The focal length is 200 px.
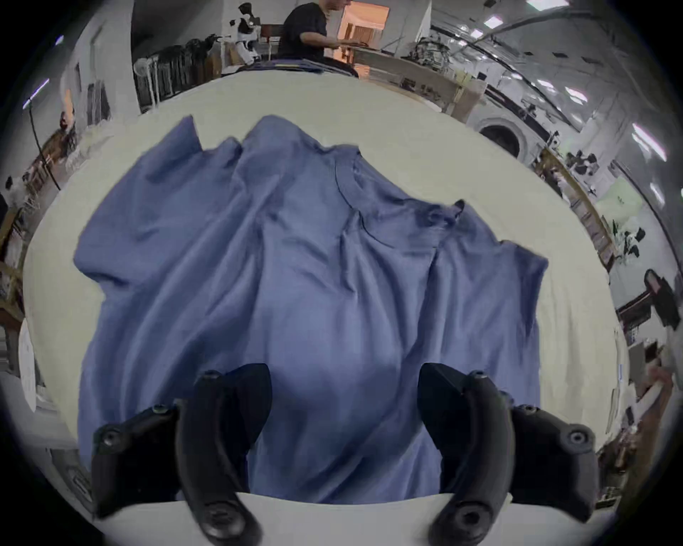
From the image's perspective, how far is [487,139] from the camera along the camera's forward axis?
0.57 meters

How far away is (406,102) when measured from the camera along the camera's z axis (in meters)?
0.49

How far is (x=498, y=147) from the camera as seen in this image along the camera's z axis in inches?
22.34

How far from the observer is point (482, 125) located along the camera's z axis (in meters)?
0.87
